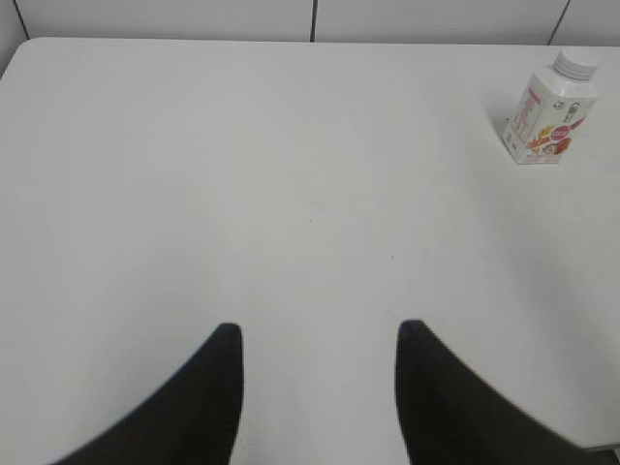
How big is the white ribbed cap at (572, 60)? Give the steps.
Real span: about 3.8 cm
Edge pixels: (559, 54), (594, 71)
Span in pixels = sqrt((594 - 559)^2 + (71 - 54)^2) = 39 px
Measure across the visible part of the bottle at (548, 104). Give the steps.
Real span: about 6.7 cm
Edge pixels: (525, 91), (581, 122)
Span in pixels = sqrt((581 - 525)^2 + (122 - 91)^2) = 64 px
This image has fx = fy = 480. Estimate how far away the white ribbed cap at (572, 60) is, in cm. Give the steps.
Distance from the camera = focal length * real span / span in pixels = 480 * 3.8 / 39 = 46.8 cm
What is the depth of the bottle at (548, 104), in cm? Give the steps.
Distance from the camera = focal length * real span / span in pixels = 480 * 6.7 / 64 = 50.2 cm
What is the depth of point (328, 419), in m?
0.34
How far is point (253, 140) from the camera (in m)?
0.55
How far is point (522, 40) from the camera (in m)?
0.77
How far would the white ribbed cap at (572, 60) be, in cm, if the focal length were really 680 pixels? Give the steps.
Distance from the camera = focal length * real span / span in pixels = 680 * 3.8 / 39 = 66.3 cm
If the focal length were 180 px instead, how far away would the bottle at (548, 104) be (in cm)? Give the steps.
Distance from the camera = focal length * real span / span in pixels = 180 * 6.7 / 64 = 18.8 cm
